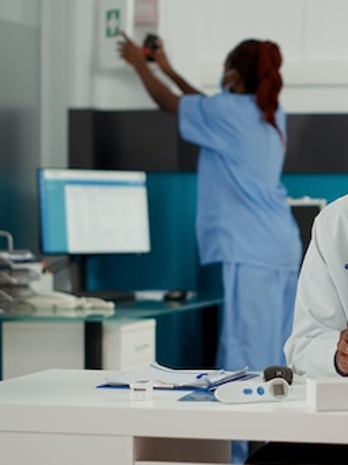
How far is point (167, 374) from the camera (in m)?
2.34
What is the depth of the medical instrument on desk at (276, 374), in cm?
224.6
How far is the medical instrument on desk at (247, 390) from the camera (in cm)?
210.9
